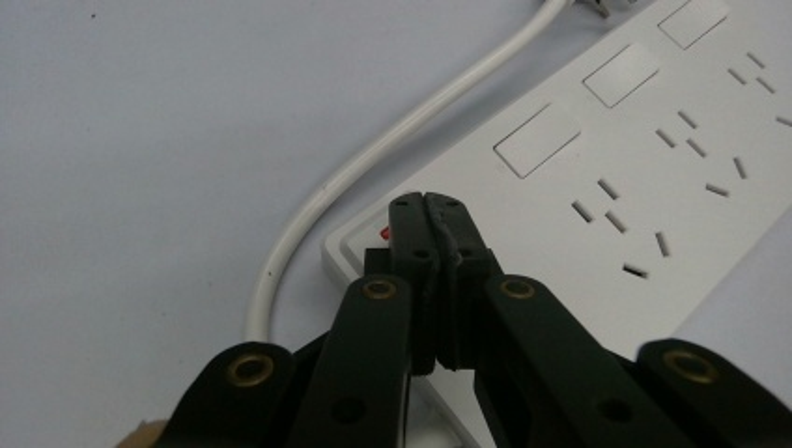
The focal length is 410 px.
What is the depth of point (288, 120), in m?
0.15
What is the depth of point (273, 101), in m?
0.15
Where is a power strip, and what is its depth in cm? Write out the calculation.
Pixel: (619, 180)
Edges: (527, 94), (687, 315)
Apparent size = sqrt((687 - 527)**2 + (315 - 94)**2) = 273 px
True size ~ 8.5 cm
Depth = focal length * true size / apparent size = 410 * 8.5 / 273 = 12.8 cm
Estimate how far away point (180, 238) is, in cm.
13.6
